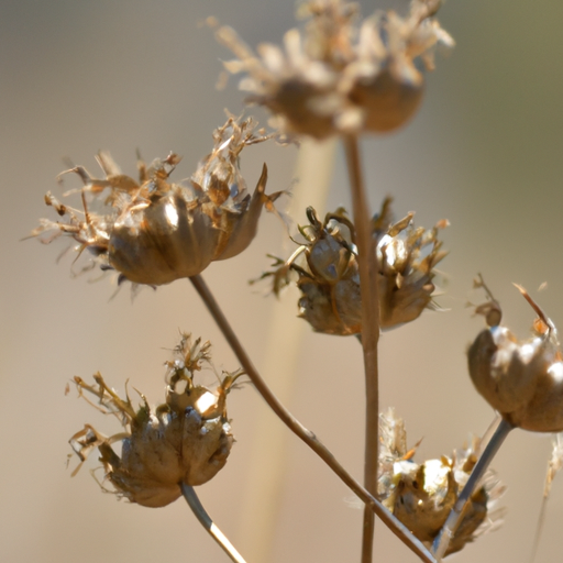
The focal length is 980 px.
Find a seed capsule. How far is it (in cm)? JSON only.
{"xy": [168, 212], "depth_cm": 6.2}
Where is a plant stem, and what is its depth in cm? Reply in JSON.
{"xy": [470, 489], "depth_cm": 6.5}
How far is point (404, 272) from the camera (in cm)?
6.8
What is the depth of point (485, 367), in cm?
6.4
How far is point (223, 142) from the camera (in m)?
0.066
